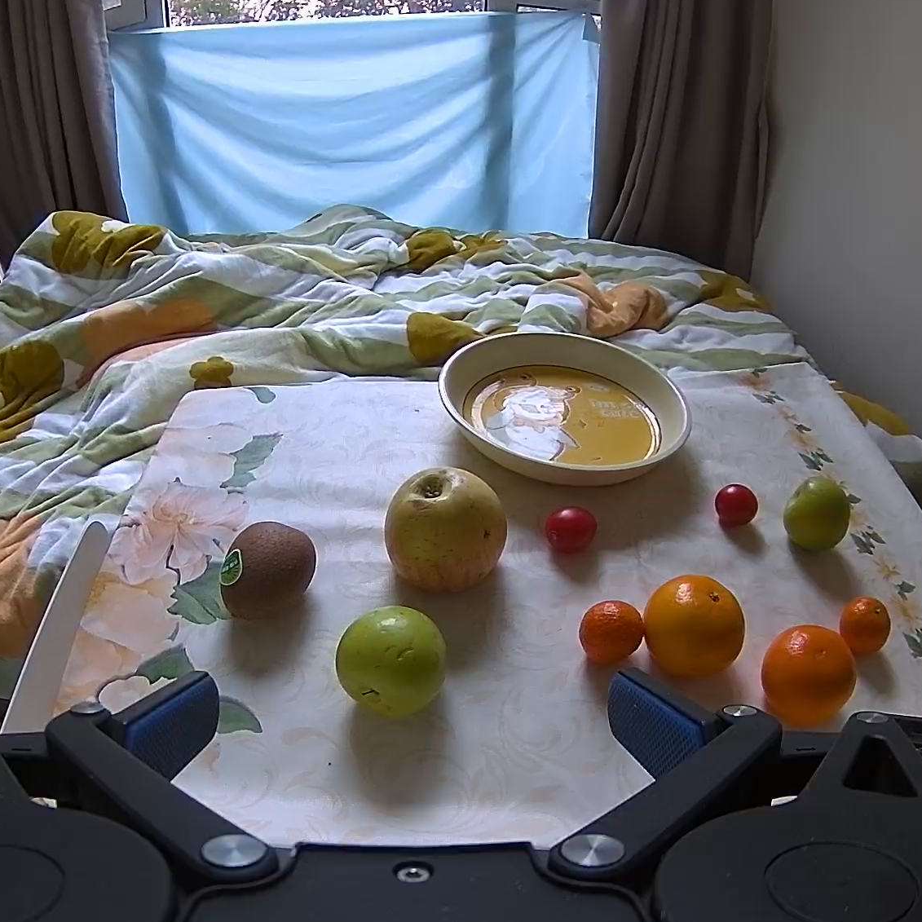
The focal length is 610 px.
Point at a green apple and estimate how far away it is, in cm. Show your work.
Location: (391, 661)
Opposite edges: (390, 606), (390, 717)
Apparent size = 717 - 606 = 111 px
True size ≈ 5.3 cm
Distance = focal length * true size / apparent size = 610 * 5.3 / 111 = 29.1 cm
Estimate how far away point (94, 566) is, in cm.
34.5
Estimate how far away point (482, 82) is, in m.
1.217
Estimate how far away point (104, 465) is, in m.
0.739
